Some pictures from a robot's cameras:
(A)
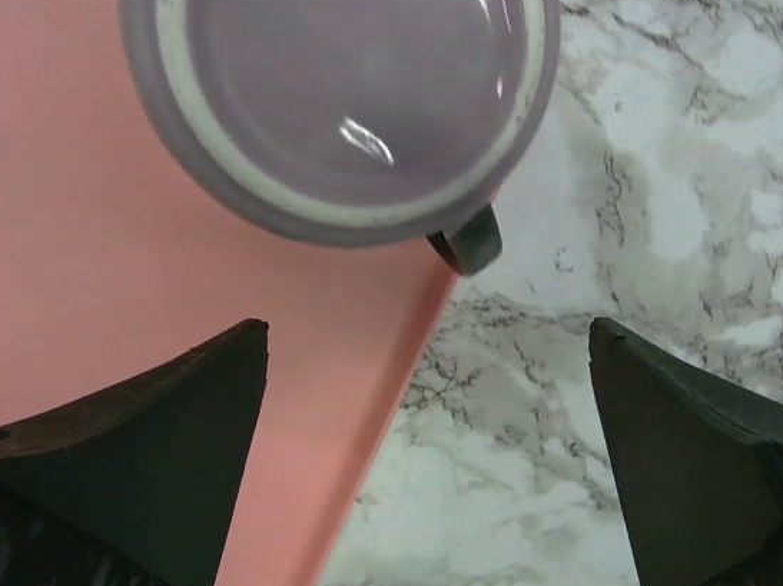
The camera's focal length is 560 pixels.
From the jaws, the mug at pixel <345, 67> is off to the left as seen in the photo.
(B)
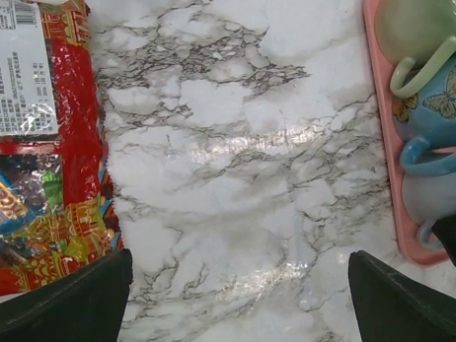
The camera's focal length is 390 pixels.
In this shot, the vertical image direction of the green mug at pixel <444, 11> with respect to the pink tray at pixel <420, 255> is up.
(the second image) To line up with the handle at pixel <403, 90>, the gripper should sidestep right.
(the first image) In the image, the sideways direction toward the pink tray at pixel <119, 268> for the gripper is left.
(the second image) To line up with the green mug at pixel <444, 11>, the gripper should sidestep right.
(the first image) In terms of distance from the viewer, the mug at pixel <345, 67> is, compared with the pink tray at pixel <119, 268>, closer.
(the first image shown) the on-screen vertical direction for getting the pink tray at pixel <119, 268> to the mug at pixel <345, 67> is up
